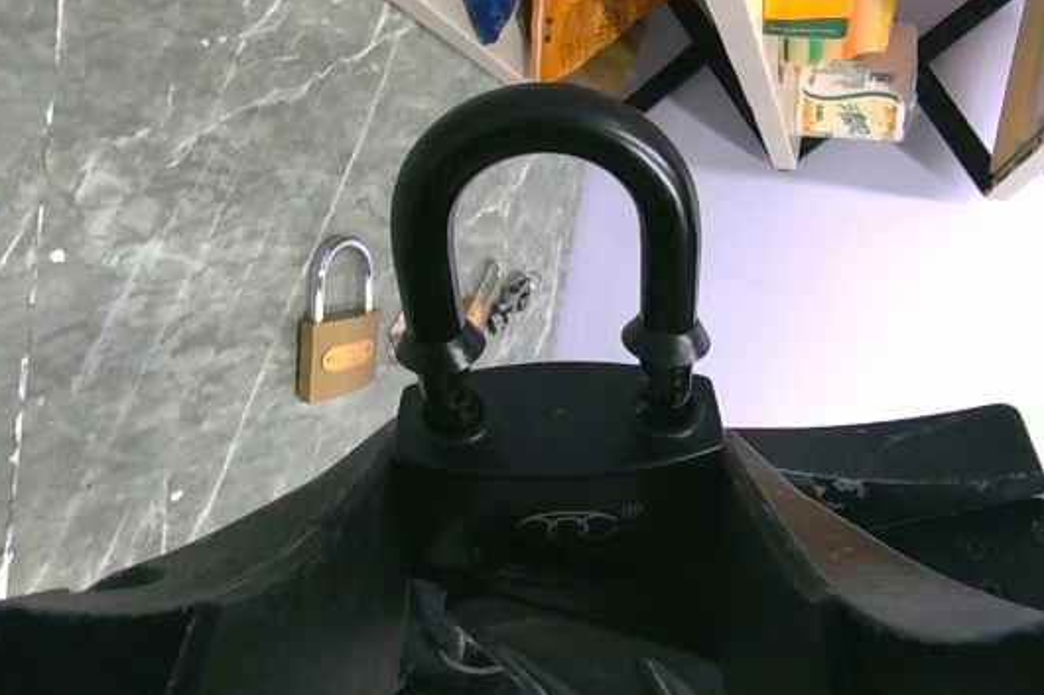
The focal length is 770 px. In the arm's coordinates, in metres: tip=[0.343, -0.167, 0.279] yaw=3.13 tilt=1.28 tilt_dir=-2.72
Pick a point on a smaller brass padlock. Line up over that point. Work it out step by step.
Smaller brass padlock: at (335, 343)
Where the gripper would land: left of the picture
Error right in the picture ≈ 0.234 m
Error up in the picture ≈ -0.128 m
Picture right, in the arm's axes = (cos(yaw), sin(yaw)) = (cos(3.13), sin(3.13)) = (-1.000, 0.012)
Picture up, in the arm's axes = (-sin(yaw), cos(yaw)) = (-0.012, -1.000)
Move = error right × picture right + error up × picture up = 0.234 × (-1.000, 0.012) + (-0.128) × (-0.012, -1.000) = (-0.232, 0.131) m
Goal = tip + move = (0.343, -0.167) + (-0.232, 0.131) = (0.111, -0.036) m
Distance to move = √((-0.232)² + 0.131²) = 0.266 m
Already lined up (within 0.02 m)? 0.266 ≥ 0.02, so no
